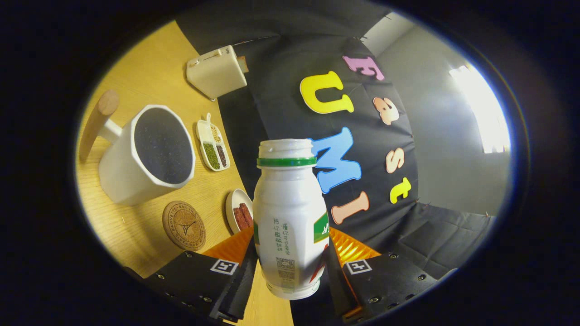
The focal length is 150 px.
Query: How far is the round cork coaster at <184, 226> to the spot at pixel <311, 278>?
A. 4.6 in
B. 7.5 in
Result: B
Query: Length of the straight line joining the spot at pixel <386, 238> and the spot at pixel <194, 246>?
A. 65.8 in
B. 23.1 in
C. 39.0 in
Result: C
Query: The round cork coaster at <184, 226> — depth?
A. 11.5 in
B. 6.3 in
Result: B
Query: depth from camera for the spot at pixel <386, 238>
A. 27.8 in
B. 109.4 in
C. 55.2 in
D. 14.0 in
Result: A
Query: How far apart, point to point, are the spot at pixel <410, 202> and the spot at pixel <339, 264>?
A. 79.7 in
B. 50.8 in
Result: B
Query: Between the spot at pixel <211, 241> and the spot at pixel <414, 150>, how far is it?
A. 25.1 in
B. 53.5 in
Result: B
